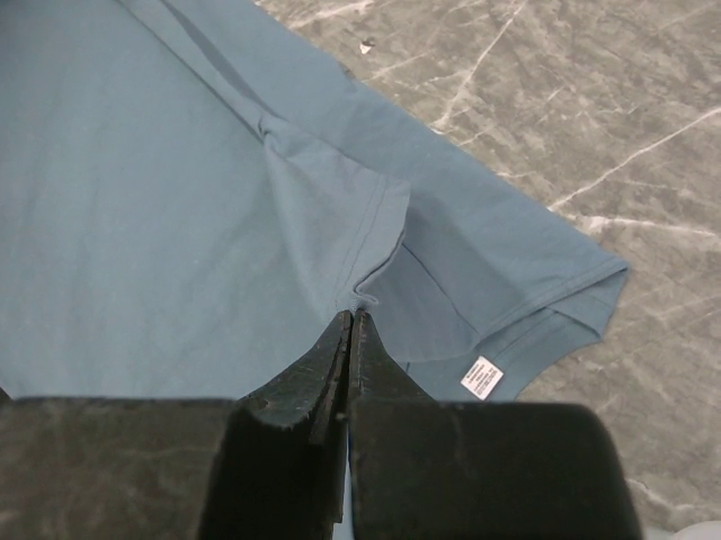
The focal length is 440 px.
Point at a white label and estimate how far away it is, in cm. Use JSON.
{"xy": [482, 377], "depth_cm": 32.2}
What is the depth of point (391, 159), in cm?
35.4
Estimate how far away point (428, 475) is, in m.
0.030
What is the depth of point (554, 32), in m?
0.350
